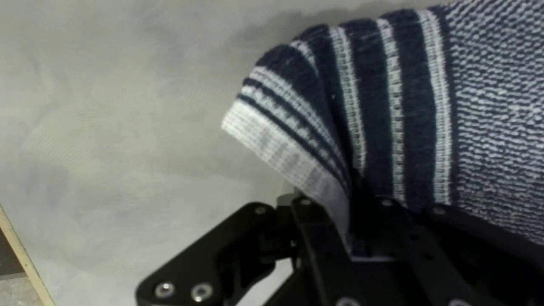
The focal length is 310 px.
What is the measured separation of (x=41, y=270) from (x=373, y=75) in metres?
0.233

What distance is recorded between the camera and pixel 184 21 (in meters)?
0.147

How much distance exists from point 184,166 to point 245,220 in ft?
0.250

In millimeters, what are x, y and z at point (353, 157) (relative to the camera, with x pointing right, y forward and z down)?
(37, 143, 2)

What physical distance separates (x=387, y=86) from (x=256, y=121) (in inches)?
2.30

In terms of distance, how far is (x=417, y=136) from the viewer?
0.457 ft

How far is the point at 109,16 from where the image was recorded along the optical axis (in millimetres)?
147

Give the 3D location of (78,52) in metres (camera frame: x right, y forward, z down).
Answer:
(-0.094, 0.152, -0.050)

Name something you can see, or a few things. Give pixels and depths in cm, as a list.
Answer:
- towel (395, 97): 13.4 cm

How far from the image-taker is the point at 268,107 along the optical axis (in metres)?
0.121

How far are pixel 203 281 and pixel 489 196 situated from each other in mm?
136

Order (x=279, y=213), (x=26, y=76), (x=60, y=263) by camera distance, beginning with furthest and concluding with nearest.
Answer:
(x=60, y=263) > (x=26, y=76) > (x=279, y=213)

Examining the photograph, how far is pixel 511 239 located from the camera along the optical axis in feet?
0.337

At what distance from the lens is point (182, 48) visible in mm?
152

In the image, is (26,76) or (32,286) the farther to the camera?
(32,286)

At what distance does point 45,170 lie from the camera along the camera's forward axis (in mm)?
176

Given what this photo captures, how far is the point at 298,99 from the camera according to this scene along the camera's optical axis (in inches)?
4.80

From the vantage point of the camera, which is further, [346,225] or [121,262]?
[121,262]
